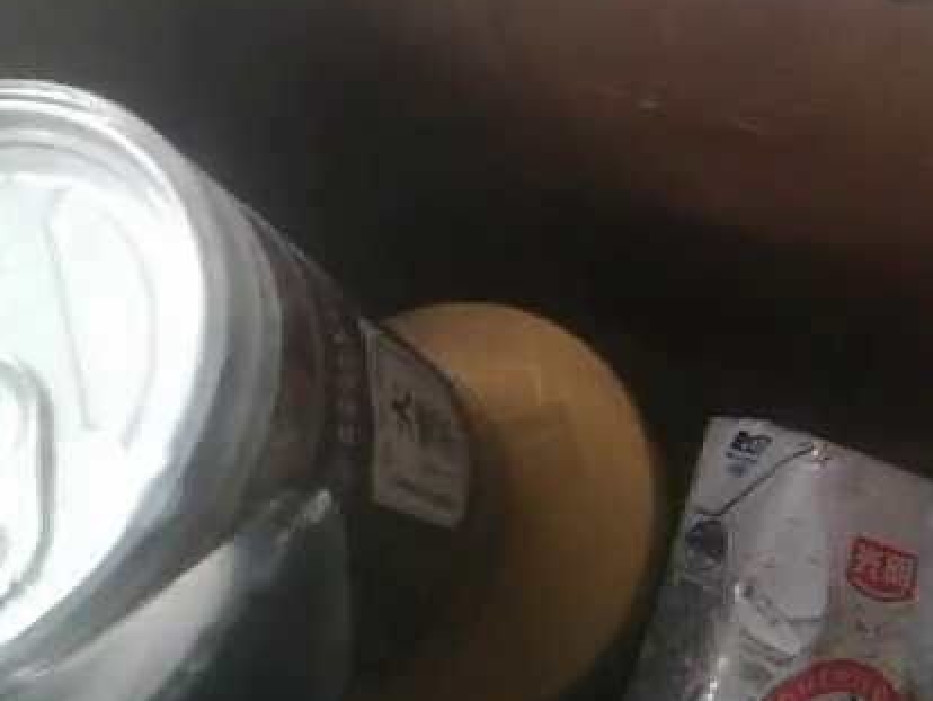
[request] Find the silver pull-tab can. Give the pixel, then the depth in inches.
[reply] (46, 379), 4.7 in
